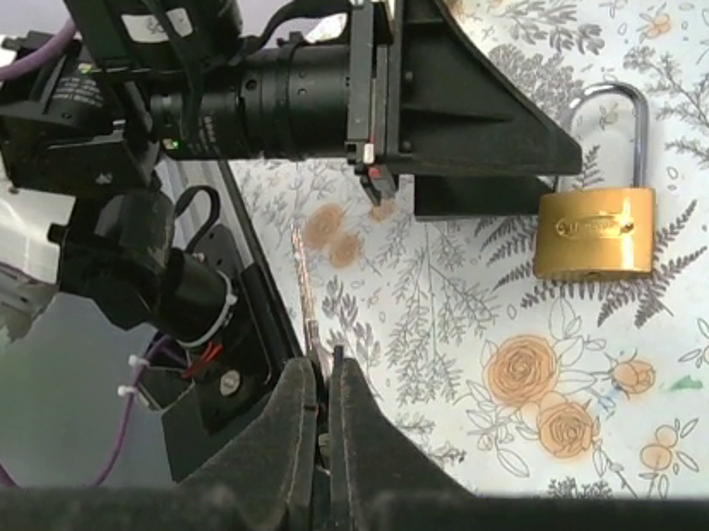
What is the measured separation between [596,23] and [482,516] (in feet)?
1.531

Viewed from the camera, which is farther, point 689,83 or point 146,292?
point 146,292

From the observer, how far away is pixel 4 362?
0.772 meters

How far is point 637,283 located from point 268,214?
32.2cm

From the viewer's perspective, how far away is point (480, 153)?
0.937 ft

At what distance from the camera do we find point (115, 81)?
0.321 m

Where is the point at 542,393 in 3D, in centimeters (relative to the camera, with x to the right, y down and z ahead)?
(9.3, 6.4, 33.7)

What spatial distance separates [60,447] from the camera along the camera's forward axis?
0.602m

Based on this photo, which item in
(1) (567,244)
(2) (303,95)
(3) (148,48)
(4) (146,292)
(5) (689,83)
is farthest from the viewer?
(4) (146,292)

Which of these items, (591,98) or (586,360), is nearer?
(586,360)

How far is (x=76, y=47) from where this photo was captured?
1.140ft

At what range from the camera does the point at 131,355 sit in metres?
0.603

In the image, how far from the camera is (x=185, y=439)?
491 mm

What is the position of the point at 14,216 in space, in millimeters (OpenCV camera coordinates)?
(-208, -30, 404)

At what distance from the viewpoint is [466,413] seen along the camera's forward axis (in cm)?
35.7

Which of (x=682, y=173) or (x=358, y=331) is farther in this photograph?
(x=358, y=331)

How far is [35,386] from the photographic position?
0.695 metres

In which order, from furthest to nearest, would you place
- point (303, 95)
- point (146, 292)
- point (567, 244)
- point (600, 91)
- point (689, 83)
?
point (146, 292), point (600, 91), point (689, 83), point (567, 244), point (303, 95)

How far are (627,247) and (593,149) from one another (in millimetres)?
86

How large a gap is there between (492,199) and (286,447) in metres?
0.306

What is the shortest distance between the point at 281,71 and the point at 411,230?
0.532 feet

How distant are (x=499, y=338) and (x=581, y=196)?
0.086m

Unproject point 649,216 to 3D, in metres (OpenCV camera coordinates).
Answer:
(0.144, -0.024, 0.331)
